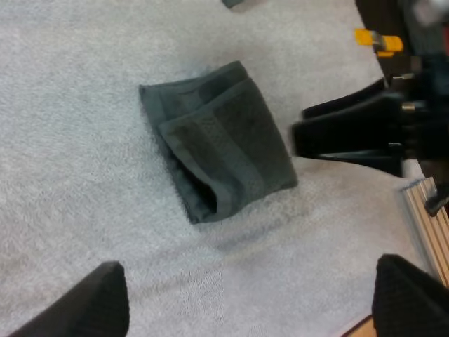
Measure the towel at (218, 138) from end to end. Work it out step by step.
Physical span ~ 15.1 cm
Edges: (193, 79), (246, 204)
Apparent span = sqrt((246 - 193)**2 + (204 - 79)**2) = 136 px
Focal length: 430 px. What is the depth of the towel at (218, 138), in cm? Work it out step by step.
Depth = focal length * physical span / apparent span = 430 * 15.1 / 136 = 47.7 cm
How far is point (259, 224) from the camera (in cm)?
48.1
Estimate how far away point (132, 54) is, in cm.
45.3
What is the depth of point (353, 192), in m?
0.58
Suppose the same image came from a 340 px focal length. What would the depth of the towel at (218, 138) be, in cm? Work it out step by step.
Depth = focal length * physical span / apparent span = 340 * 15.1 / 136 = 37.8 cm
